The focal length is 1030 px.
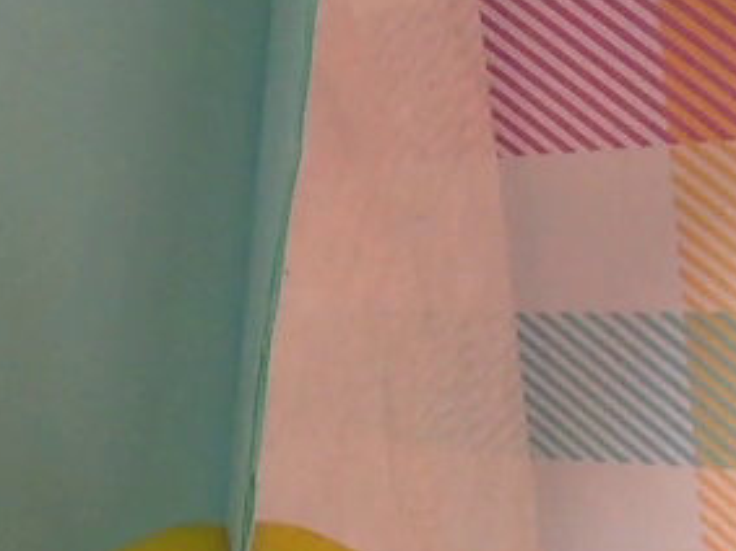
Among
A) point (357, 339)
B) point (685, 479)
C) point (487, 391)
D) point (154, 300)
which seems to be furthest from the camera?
point (685, 479)

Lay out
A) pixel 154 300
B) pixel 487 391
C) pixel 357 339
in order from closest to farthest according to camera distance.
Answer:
pixel 154 300
pixel 357 339
pixel 487 391

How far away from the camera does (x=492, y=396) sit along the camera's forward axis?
506mm

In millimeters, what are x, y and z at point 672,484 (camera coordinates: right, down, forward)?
(161, 111, 588)

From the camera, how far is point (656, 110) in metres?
0.524

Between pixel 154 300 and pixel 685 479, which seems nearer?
pixel 154 300

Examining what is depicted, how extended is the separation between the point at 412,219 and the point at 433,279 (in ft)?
0.110

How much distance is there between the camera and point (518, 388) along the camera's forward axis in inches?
21.76

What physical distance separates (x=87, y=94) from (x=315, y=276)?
0.197 metres

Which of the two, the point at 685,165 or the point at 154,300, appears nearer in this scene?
the point at 154,300

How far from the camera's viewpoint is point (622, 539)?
0.608 m

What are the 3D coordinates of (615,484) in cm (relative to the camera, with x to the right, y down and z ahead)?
(13.3, 11.4, 59.8)

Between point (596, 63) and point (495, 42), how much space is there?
0.051 meters

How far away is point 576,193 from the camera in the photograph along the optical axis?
551 mm

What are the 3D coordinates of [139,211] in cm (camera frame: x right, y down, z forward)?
(-3.0, -0.8, 13.3)

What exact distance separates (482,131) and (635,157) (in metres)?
0.085

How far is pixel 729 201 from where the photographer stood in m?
0.528

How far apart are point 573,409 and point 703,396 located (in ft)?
0.219

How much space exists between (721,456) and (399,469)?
0.252 meters

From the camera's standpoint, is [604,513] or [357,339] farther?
[604,513]

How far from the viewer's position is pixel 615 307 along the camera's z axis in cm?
56.5

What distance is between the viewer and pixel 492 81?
545 mm

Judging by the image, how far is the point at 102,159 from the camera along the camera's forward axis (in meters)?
0.130
